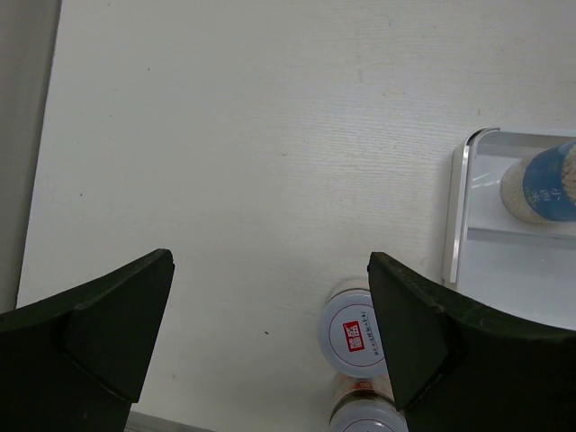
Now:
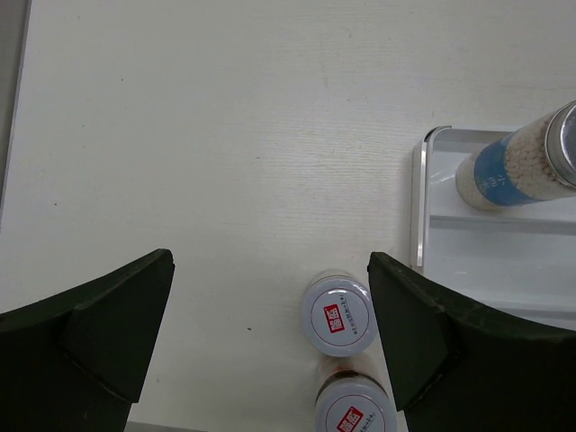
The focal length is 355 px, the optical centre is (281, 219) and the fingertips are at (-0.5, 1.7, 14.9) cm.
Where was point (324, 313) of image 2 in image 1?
[343, 330]
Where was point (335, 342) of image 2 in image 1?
[353, 361]
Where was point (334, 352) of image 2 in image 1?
[351, 372]
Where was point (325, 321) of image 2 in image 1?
[344, 338]
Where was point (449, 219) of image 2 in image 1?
[491, 231]
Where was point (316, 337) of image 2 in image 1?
[333, 354]
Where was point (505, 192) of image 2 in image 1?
[560, 207]
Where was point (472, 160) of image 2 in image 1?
[522, 167]
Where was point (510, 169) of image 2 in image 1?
[569, 183]
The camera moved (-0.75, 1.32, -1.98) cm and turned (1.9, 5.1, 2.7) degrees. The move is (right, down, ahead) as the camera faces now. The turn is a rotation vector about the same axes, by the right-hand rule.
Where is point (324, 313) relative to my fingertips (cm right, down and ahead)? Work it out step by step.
Same point in image 1: (343, 330)
Lens distortion: small
Corrected for the turn = (343, 330) rotated by (-1.9, -5.1, -2.7) degrees = (317, 339)
Disparity in y = 339 - 313 = 26 px
Pixels from centre = 339 - 219 = 120 px
Depth = (focal length * move down - pixels from centre * move ahead) / disparity = (355 * 1.32 - 120 * (-1.98)) / 26 = (468.6 - (-237.6)) / 26 = 706.2 / 26 = 27.2 cm
Right of the camera = (x - centre x) * depth / focal length = (324 - 281) * 27.2 / 355 = 3.3 cm
Down from the camera = (y - centre y) * depth / focal length = (313 - 219) * 27.2 / 355 = 7.2 cm
Offset = (right, down, depth) - fingertips = (3.3, 7.2, 27.2) - (-0.5, 1.7, 14.9) = (3.8, 5.5, 12.3) cm
Would closing now pinch that exact spot? no
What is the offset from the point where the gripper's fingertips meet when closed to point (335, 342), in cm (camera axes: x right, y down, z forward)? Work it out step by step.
Same point in image 1: (353, 361)
Lens distortion: small
Corrected for the turn = (353, 361) rotated by (-1.9, -5.1, -2.7) degrees = (328, 370)
Disparity in y = 370 - 342 = 28 px
Pixels from centre = 370 - 219 = 151 px
Depth = (focal length * move down - pixels from centre * move ahead) / disparity = (355 * 1.32 - 151 * (-1.98)) / 28 = (468.6 - (-298.98)) / 28 = 767.58 / 28 = 27.4 cm
Right of the camera = (x - centre x) * depth / focal length = (335 - 281) * 27.4 / 355 = 4.2 cm
Down from the camera = (y - centre y) * depth / focal length = (342 - 219) * 27.4 / 355 = 9.5 cm
Offset = (right, down, depth) - fingertips = (4.2, 9.5, 27.4) - (-0.5, 1.7, 14.9) = (4.7, 7.8, 12.5) cm
Would closing now pinch that exact spot? no
